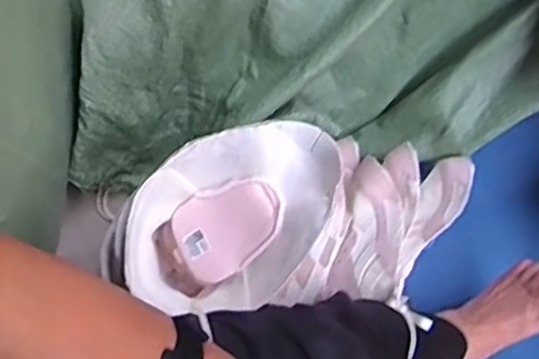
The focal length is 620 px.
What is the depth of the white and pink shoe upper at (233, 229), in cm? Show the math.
Endpoints: (127, 217), (344, 217)
Physical span ≈ 21.1 cm
Span in the image = 344 - 127 = 217 px
Depth = focal length × physical span / span in the image = 620 × 21.1 / 217 = 60.3 cm
